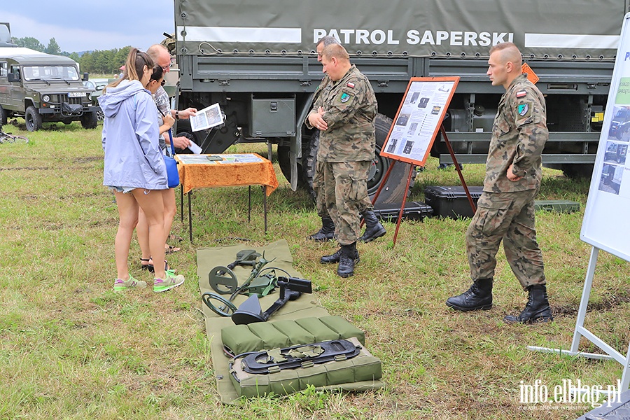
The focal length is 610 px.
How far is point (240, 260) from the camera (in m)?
5.117
